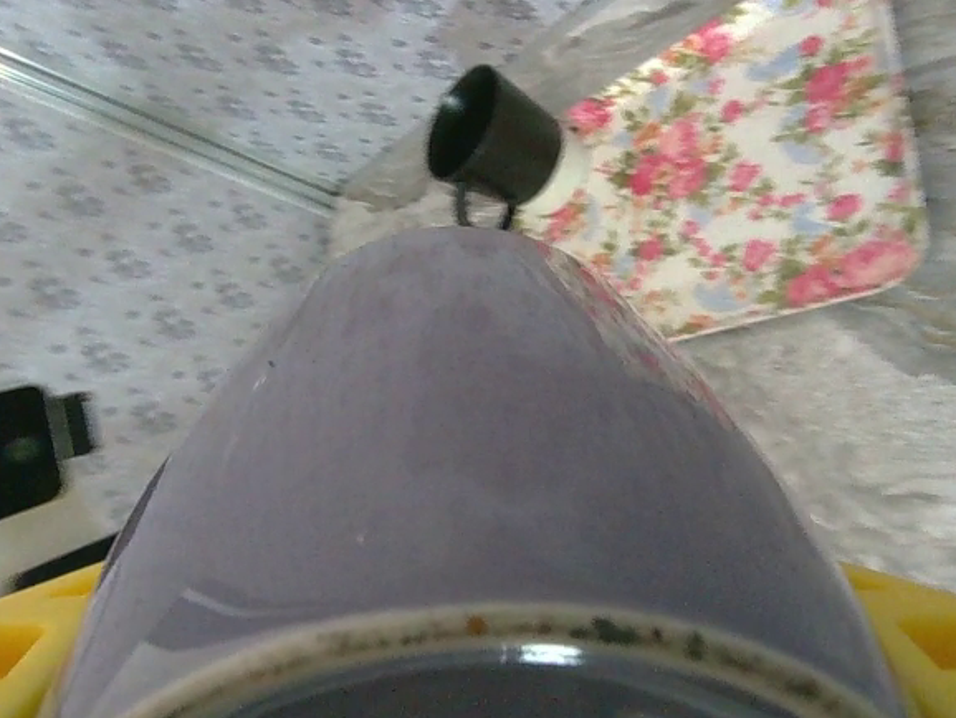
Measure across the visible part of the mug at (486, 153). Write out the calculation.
Actual size ≈ 12.0 cm
Edge pixels: (436, 112), (555, 210)
Size in the image = sqrt((555 - 436)^2 + (210 - 112)^2) = 154 px
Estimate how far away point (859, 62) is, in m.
0.35
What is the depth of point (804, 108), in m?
0.37
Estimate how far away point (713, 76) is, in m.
0.43
